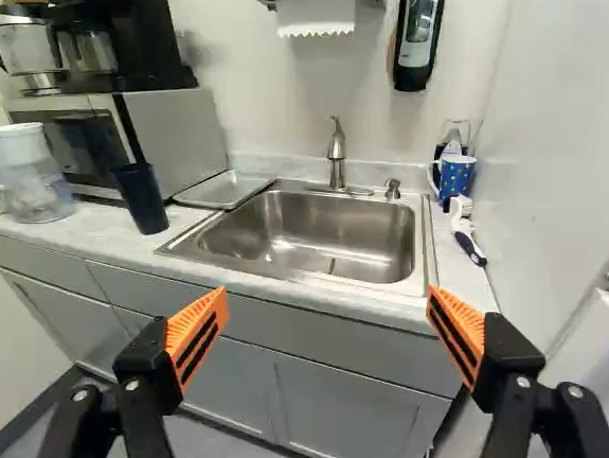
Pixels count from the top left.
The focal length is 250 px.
Operator: Is the camera more than 500 mm away from the spot at pixel (92, 40)?
Robot: Yep
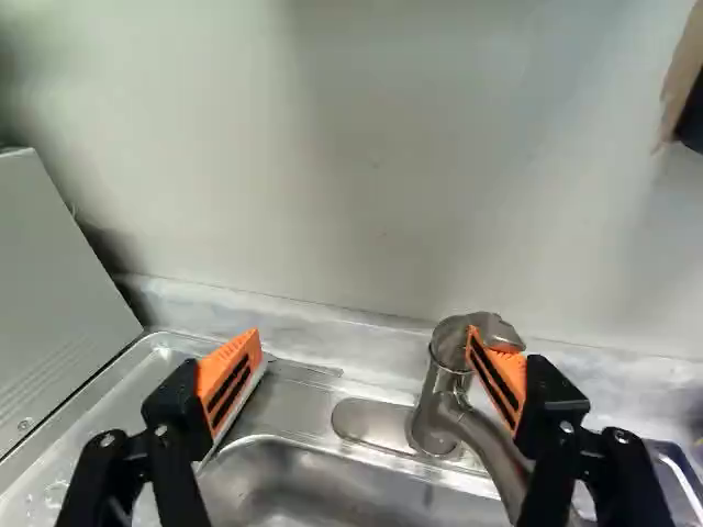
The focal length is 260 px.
Operator: Is the camera more than 130 mm away from the faucet at (439, 402)?
Robot: Yep
